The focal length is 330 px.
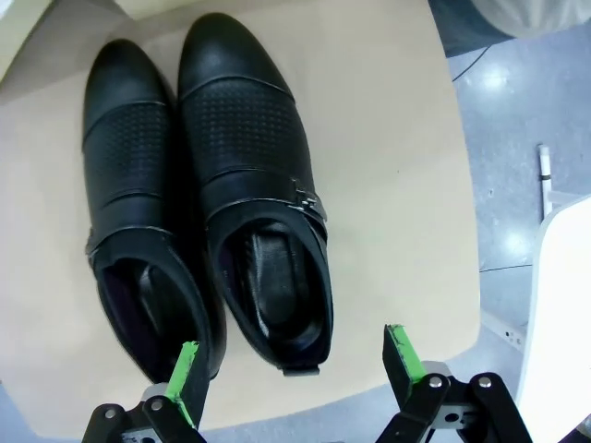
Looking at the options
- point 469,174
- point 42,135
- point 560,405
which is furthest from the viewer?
point 560,405

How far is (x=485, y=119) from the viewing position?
121.9 cm

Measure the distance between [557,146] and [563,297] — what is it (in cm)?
143.4

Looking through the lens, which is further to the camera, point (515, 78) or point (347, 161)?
point (515, 78)

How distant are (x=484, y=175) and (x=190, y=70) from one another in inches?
54.46

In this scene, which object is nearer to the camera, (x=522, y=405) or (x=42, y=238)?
(x=42, y=238)

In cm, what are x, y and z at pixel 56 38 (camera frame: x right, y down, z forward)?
(-22.4, -18.2, 22.1)

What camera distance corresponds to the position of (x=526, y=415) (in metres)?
0.40

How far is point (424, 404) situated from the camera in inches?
3.19

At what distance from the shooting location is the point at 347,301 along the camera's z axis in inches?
12.01

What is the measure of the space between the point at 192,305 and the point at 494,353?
1760 mm

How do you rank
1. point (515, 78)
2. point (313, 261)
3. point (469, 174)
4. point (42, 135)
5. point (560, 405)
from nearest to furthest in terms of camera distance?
point (313, 261) < point (42, 135) < point (469, 174) < point (560, 405) < point (515, 78)

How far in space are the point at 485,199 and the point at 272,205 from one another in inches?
54.79

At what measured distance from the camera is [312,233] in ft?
0.67

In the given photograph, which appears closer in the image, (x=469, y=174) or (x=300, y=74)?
(x=300, y=74)

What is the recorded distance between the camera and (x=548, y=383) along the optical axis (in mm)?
395

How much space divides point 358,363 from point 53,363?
334 millimetres

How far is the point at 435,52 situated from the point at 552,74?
5.441 feet

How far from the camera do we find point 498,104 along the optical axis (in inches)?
47.81

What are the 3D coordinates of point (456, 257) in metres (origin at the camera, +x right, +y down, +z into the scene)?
(0.164, 0.028, 0.313)

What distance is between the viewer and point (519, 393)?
0.40m

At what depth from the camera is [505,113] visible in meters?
1.23

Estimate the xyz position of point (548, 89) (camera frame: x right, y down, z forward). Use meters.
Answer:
(1.284, -0.708, 1.234)
